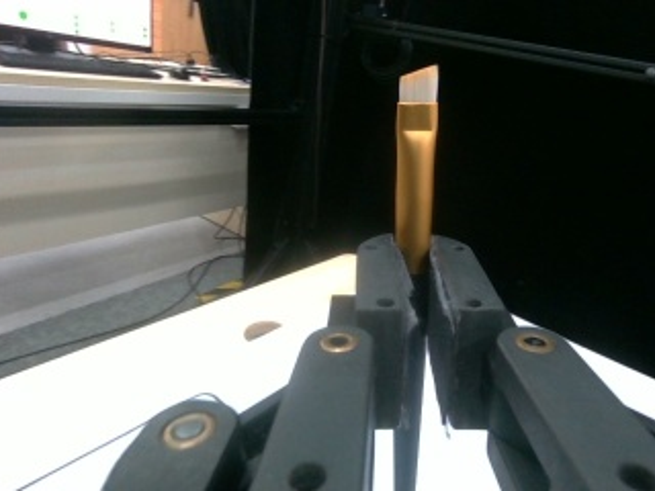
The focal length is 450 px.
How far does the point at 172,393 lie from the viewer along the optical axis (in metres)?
0.363

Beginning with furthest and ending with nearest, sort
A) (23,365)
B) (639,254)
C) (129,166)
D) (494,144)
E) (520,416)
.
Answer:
(129,166) > (23,365) > (494,144) > (639,254) > (520,416)

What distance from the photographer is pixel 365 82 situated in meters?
1.428

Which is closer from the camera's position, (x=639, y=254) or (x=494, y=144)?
(x=639, y=254)

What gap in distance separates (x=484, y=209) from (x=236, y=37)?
1.318m

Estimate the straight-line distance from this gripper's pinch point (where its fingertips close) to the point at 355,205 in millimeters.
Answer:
1454

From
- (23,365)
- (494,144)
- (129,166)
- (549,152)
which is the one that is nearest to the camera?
(549,152)

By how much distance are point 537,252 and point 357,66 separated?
807 millimetres

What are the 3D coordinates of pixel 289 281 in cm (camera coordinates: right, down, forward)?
(-4.8, 4.7, 59.1)

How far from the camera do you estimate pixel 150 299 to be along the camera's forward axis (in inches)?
66.76

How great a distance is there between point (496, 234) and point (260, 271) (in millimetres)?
795

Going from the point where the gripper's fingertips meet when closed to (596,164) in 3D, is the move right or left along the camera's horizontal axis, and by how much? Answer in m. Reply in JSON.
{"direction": "right", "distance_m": 0.636}

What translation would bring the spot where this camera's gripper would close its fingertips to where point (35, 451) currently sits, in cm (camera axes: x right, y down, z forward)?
(-20.7, 12.5, 19.0)

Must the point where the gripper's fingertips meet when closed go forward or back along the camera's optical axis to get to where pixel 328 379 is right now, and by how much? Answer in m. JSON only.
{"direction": "back", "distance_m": 0.050}

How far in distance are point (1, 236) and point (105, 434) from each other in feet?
4.082

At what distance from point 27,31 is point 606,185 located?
5.520 feet

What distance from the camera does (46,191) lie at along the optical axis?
1.348 meters

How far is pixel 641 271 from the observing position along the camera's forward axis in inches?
39.30

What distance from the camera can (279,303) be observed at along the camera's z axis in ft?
1.770

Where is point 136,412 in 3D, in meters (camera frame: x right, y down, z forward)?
(-0.141, 0.124, 0.343)

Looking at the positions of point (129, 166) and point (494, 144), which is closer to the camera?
point (494, 144)

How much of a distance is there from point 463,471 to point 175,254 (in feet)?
5.943

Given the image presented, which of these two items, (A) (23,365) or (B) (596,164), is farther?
(A) (23,365)

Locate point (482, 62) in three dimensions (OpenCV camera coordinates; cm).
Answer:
(42.3, -50.1, 117.3)

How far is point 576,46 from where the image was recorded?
39.19 inches

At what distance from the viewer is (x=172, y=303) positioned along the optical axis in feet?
5.553

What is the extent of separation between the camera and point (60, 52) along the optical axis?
1.539 metres
